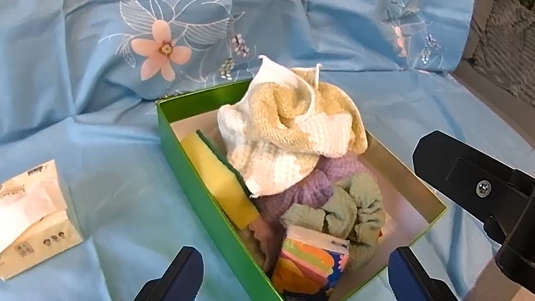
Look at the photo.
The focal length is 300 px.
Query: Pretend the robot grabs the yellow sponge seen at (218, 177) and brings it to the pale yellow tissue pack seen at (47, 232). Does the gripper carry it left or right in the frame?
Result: left
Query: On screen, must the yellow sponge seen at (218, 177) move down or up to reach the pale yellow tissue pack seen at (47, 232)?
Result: down
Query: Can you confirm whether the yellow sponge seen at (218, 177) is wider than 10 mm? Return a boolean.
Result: true
